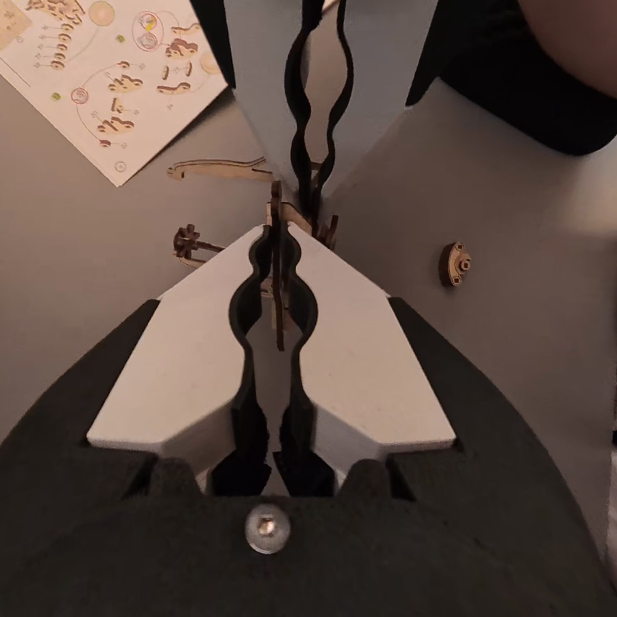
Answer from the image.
the camera and point (117,278) less than 300 millimetres apart?
yes
what depth is point (406,555) at
The camera is 53 millimetres from point (406,555).
Is point (253,218) less than 330 millimetres out from the lens?
yes
